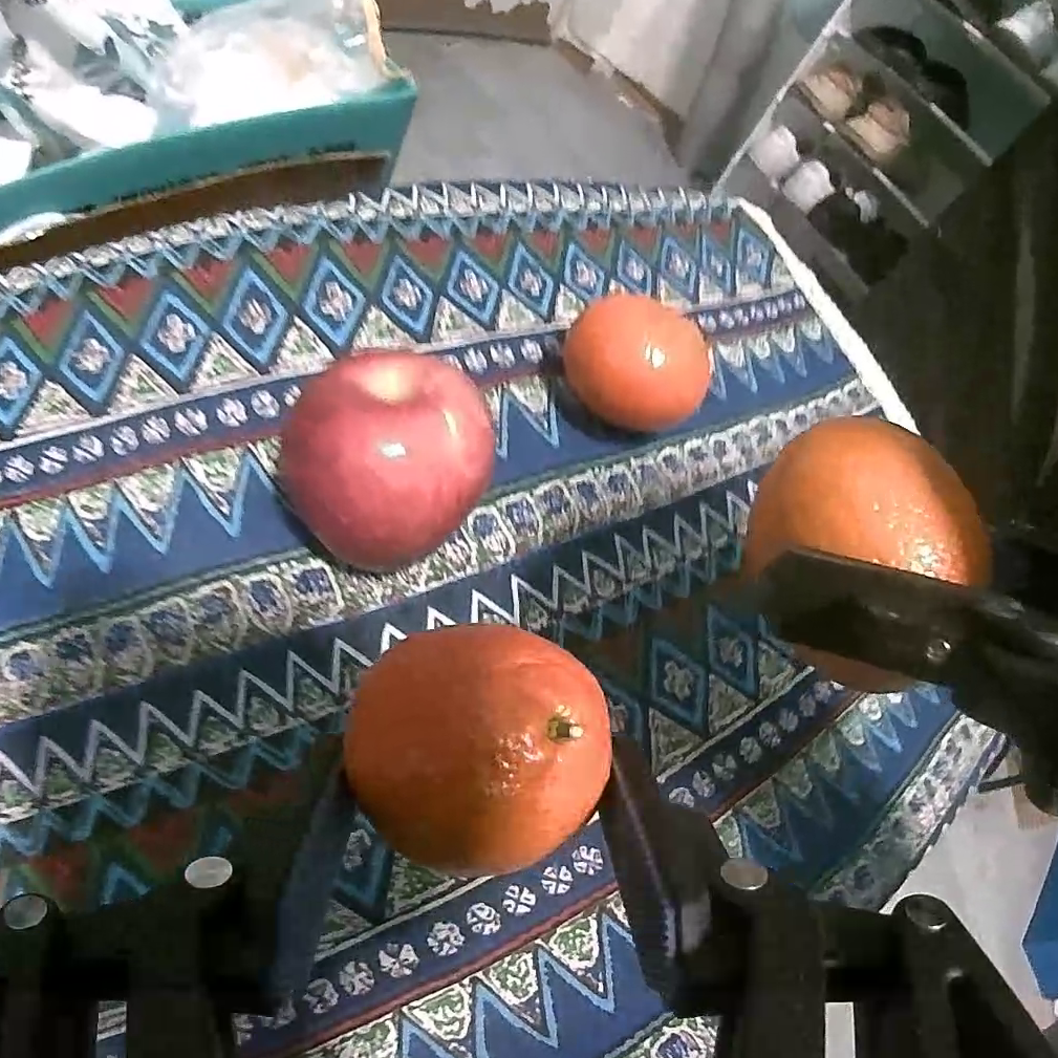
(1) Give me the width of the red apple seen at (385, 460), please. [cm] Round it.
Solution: Approximately 7 cm.
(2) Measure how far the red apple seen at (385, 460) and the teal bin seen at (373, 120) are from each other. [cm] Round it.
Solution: Approximately 37 cm.
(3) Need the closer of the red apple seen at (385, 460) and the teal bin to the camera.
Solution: The red apple.
